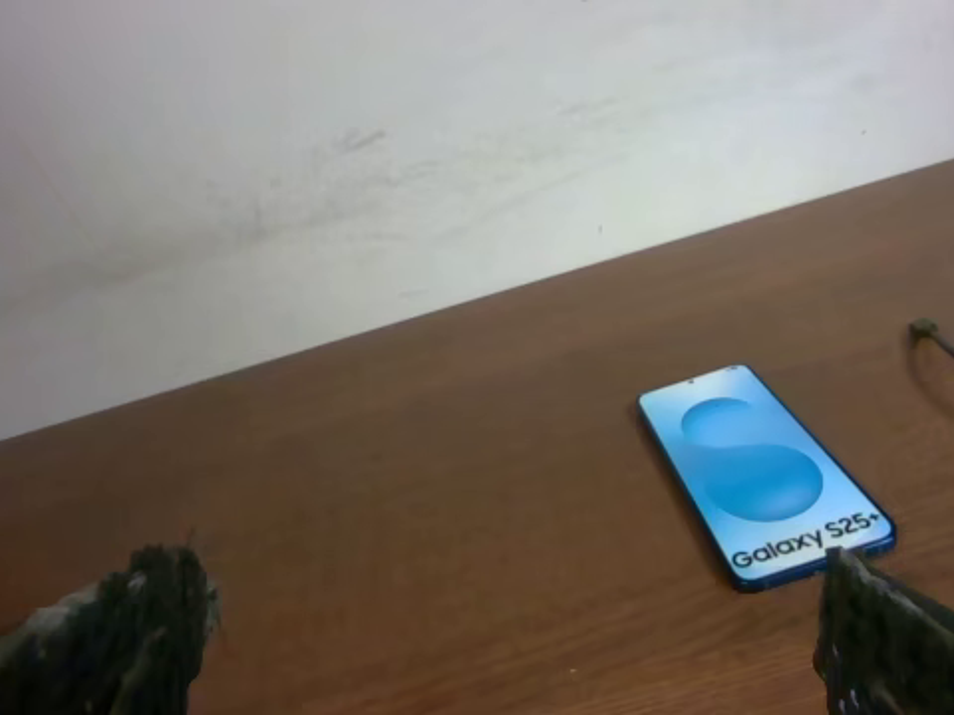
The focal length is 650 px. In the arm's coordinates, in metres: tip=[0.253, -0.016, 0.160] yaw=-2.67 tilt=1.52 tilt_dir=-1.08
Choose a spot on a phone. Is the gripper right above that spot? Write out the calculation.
Phone: pixel (784, 503)
Where the gripper would land: below the image
Gap right in the image ≈ 0.084 m
Gap up in the image ≈ 0.171 m
Image right, in the arm's axes = (cos(yaw), sin(yaw)) = (cos(-2.67), sin(-2.67)) = (-0.891, -0.454)
Image up, in the arm's axes = (-sin(yaw), cos(yaw)) = (0.454, -0.891)
Move = gap right × image right + gap up × image up = 0.084 × (-0.891, -0.454) + 0.171 × (0.454, -0.891) = (0.003, -0.190) m
New position = tip + move = (0.253, -0.016) + (0.003, -0.190) = (0.256, -0.206) m
Length of the move = √(0.003² + (-0.190)²) = 0.190 m
Lined up (within 0.02 m)? 0.190 ≥ 0.02, so no
